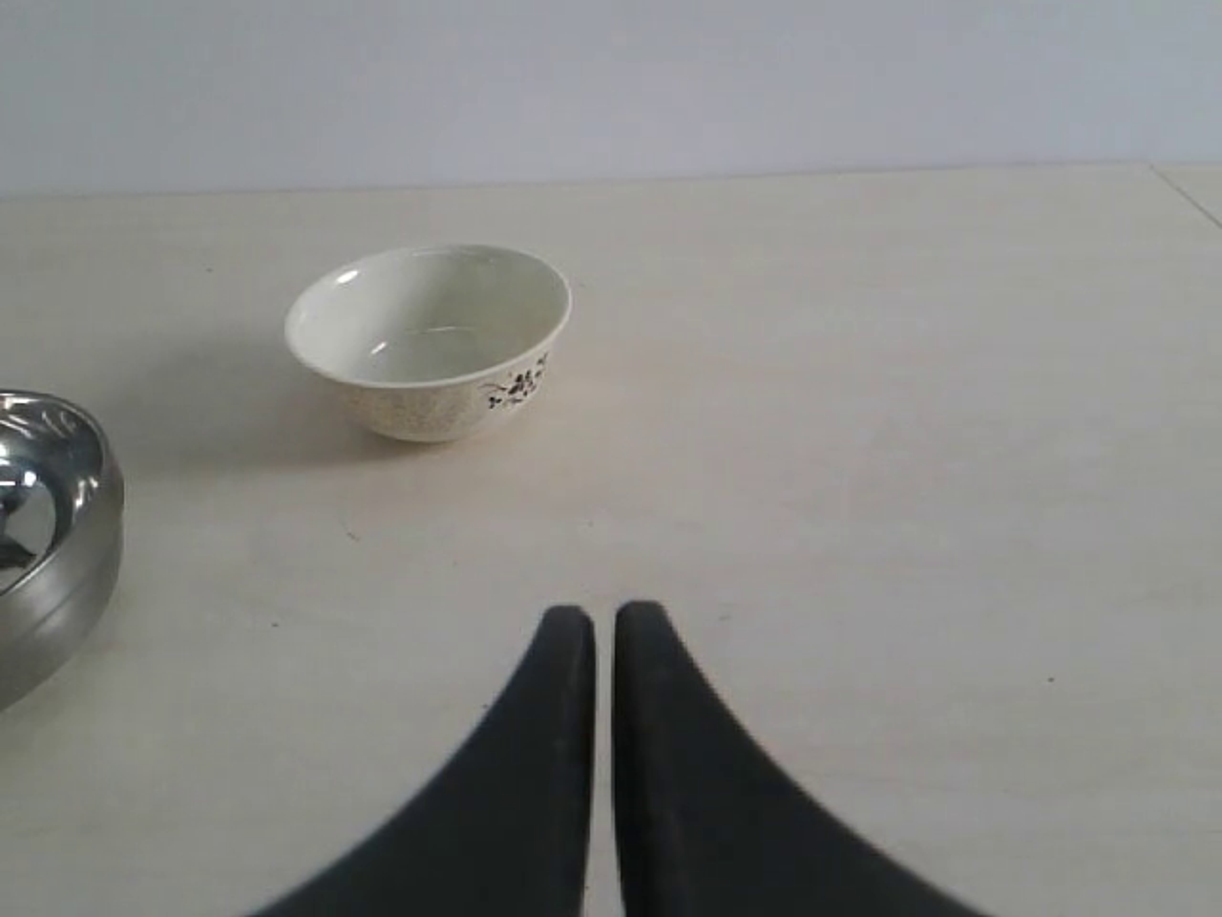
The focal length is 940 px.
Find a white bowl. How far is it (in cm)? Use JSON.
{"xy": [434, 337], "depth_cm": 47.4}
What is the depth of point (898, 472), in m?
0.40
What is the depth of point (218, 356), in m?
0.49
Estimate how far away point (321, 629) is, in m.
0.34
